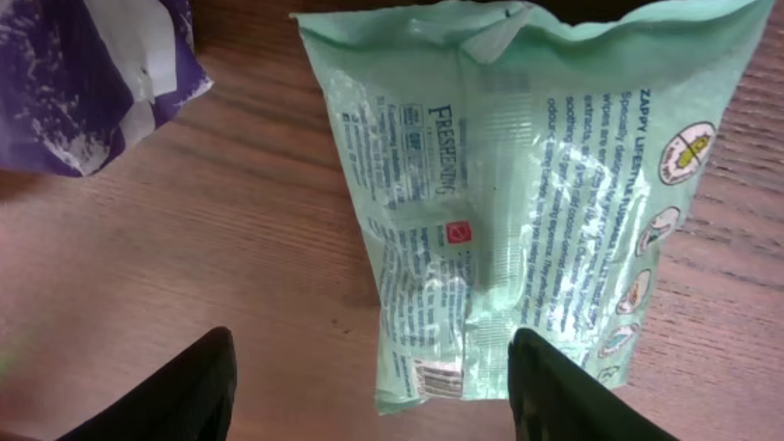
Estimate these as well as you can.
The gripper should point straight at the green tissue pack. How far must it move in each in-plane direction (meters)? right by 0.031 m, then up by 0.046 m
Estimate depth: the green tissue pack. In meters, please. 0.086 m
